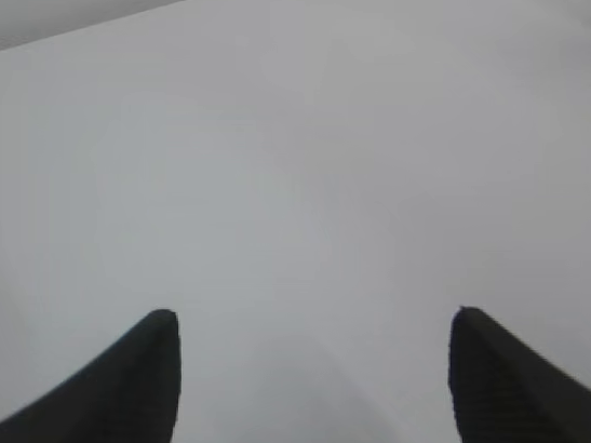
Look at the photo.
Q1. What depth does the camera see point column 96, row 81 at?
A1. About 31.9 cm.

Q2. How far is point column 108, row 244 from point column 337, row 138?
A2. About 12.1 cm.

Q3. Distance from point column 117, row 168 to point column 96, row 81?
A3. About 9.0 cm.

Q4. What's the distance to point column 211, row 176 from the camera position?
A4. About 25.1 cm.

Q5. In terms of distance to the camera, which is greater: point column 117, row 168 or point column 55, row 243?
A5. Point column 117, row 168.

